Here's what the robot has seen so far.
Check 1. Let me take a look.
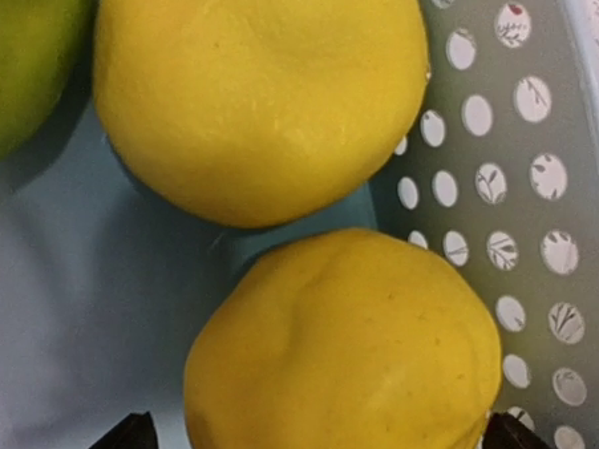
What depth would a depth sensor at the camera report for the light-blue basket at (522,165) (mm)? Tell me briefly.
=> Around 81 mm.
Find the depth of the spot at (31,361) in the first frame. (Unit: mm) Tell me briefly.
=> Looks like 108 mm.
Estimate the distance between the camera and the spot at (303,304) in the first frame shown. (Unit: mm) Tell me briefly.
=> Roughly 85 mm from the viewpoint.
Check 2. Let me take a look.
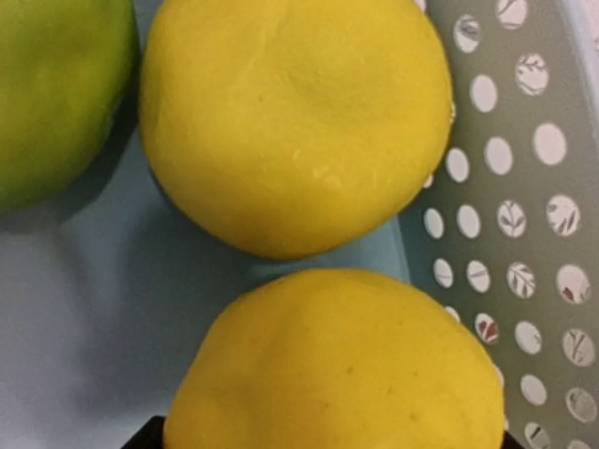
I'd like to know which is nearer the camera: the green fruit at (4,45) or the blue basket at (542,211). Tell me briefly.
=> Looks like the green fruit.
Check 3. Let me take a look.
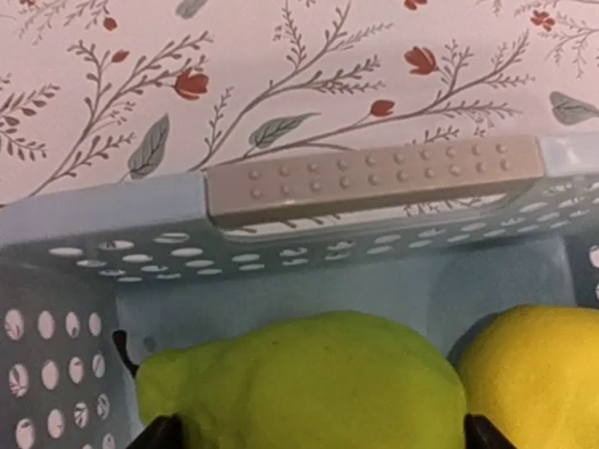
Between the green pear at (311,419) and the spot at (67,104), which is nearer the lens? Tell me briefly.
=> It's the green pear at (311,419).
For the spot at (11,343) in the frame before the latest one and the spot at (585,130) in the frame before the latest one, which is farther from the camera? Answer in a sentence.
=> My answer is the spot at (11,343) in the frame before the latest one.
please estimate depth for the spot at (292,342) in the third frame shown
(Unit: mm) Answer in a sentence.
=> The spot at (292,342) in the third frame shown sits about 88 mm away.
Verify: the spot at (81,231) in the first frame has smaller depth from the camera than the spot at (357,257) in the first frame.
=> no
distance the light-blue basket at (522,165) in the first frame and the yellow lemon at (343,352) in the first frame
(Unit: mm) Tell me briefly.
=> roughly 50 mm
